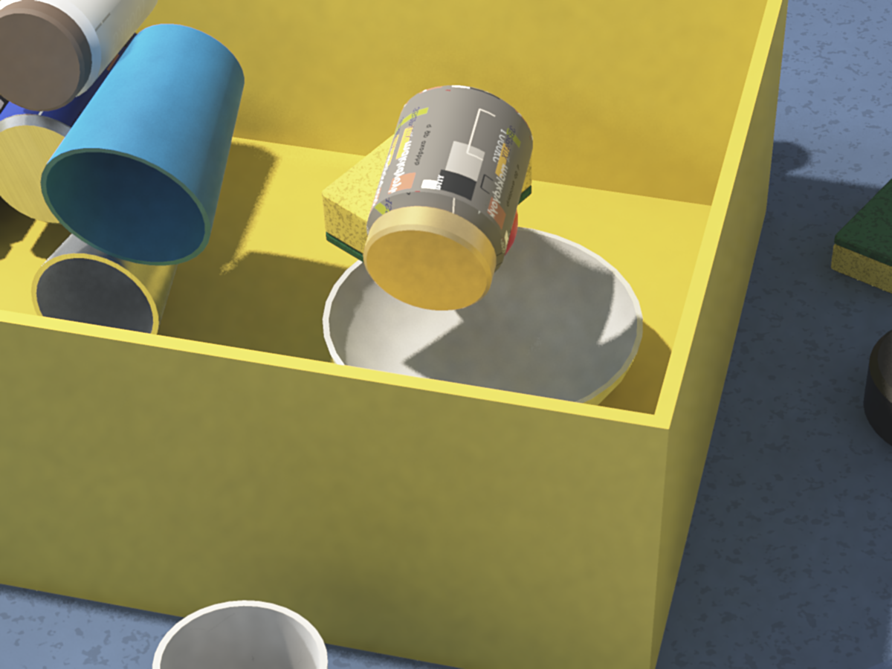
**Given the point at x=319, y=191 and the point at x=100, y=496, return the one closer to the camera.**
the point at x=100, y=496

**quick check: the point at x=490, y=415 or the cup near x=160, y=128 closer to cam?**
the point at x=490, y=415

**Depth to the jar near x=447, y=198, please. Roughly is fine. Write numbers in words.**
one hundred twelve centimetres

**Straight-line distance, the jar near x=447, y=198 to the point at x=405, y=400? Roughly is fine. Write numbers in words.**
thirteen centimetres

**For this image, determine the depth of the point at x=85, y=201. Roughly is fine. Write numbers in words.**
one hundred twenty-six centimetres

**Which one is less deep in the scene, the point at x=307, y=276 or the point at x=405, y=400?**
the point at x=405, y=400

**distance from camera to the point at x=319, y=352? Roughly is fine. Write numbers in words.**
one hundred thirty-one centimetres

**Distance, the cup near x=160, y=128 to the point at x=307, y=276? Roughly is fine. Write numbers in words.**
eighteen centimetres

